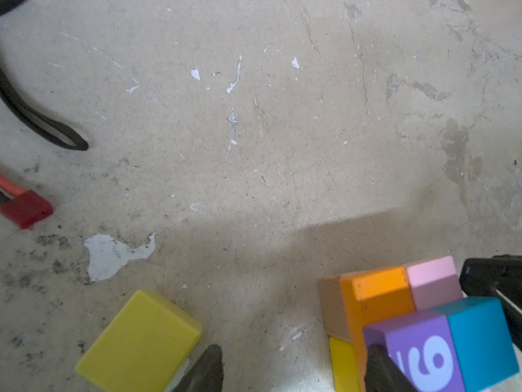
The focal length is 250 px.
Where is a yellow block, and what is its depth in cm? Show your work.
Position in the image: (133, 359)
Opposite edges: (108, 325), (175, 372)
Span in pixels = √((175 - 108)² + (372 - 325)²) = 82 px
True span ≈ 2.9 cm
Distance from the camera = focal length · true span / span in pixels = 250 · 2.9 / 82 = 8.8 cm
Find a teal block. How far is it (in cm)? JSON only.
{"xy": [474, 314], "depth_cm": 10.3}
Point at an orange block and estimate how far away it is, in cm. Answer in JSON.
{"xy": [375, 291], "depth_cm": 11.0}
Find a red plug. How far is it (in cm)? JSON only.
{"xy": [28, 208], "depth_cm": 11.0}
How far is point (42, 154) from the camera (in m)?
0.124
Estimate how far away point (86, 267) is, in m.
0.118
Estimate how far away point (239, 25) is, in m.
0.179
